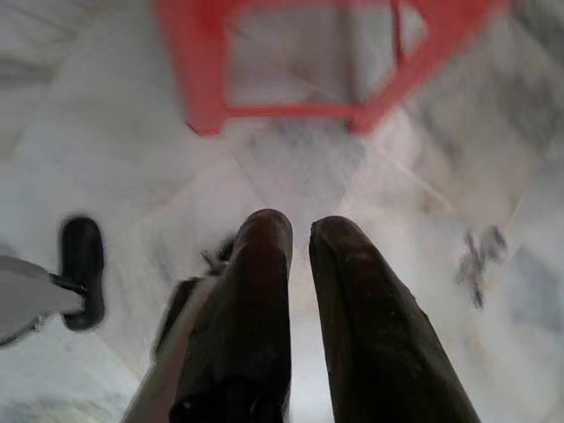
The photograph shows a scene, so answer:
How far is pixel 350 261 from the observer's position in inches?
2.80

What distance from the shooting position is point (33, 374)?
2.030 feet

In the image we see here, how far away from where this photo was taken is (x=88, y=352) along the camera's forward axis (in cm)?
62.3

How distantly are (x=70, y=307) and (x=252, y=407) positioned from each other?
21.30 inches

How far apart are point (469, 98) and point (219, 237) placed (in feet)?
1.73

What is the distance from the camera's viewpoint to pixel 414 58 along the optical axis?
364 mm

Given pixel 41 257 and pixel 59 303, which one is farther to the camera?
pixel 41 257

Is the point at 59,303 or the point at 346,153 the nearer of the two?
the point at 59,303

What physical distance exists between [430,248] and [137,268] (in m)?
0.53

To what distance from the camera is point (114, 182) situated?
0.62 meters

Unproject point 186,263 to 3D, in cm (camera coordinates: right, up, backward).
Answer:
(-16.4, -9.9, -63.0)

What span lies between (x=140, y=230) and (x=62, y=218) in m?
0.13

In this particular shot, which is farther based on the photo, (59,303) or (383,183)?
(383,183)

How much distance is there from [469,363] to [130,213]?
68.8cm

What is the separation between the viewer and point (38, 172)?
2.005ft

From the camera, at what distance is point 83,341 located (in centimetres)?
62.2

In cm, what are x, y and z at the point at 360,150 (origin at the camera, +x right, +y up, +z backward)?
(14.8, 10.5, -64.6)

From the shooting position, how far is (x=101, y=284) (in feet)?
2.03

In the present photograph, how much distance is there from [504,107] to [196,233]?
0.62 meters

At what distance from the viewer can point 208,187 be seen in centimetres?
62.9

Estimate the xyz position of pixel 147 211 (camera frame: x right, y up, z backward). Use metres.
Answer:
(-0.230, -0.006, -0.623)
